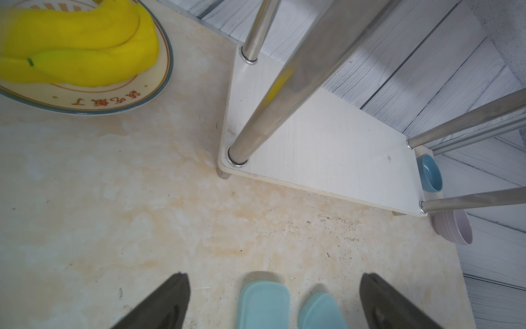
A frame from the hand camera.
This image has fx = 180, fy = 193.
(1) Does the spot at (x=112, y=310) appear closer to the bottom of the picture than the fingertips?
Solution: yes
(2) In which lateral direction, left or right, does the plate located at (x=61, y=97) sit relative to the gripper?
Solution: left
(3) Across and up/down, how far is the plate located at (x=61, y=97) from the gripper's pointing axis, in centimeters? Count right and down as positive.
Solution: -22.6, -6.8
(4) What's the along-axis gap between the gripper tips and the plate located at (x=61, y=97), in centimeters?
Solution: 15.2
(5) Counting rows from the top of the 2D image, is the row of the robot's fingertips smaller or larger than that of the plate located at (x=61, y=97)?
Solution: larger
